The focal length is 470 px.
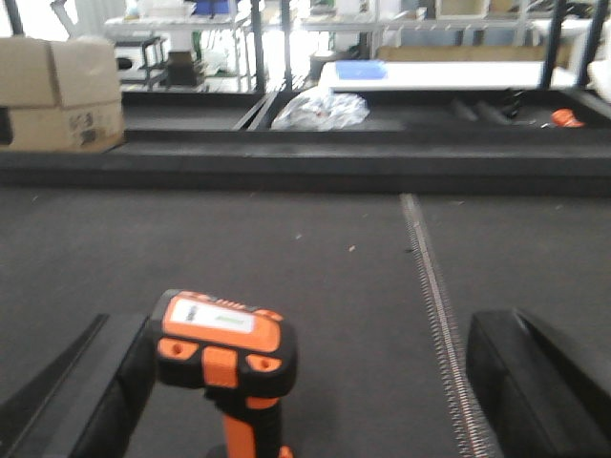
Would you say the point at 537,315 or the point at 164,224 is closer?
the point at 537,315

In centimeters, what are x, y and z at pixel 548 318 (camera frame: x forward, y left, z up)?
(59.0, -30.0, -12.9)

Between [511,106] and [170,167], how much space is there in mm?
1433

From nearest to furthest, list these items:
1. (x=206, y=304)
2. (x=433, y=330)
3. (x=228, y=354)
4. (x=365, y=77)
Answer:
(x=228, y=354), (x=206, y=304), (x=433, y=330), (x=365, y=77)

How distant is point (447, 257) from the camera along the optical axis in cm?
72.3

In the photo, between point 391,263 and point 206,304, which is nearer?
point 206,304

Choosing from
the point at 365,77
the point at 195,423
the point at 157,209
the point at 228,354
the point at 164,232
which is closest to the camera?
the point at 228,354

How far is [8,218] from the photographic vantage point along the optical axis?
88.9 cm

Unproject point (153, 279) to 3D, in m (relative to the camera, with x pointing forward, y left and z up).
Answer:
(0.692, 0.224, -0.095)

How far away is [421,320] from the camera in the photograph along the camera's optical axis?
23.48 inches

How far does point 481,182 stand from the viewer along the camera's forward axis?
2.980 feet

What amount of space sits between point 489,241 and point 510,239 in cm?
3.5

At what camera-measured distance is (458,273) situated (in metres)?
0.68

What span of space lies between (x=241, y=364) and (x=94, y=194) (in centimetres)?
78.6

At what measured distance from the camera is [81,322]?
1.995 feet

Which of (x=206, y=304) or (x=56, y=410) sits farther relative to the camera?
(x=206, y=304)

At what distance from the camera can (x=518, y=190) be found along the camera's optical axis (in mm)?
907

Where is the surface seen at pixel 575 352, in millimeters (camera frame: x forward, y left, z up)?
(89, -50, -26)

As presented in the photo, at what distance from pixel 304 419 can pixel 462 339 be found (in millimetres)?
214

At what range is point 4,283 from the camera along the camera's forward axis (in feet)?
2.27

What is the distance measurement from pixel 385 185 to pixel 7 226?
70.4 centimetres

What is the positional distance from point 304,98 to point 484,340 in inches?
66.78

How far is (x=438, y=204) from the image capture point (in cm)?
88.3
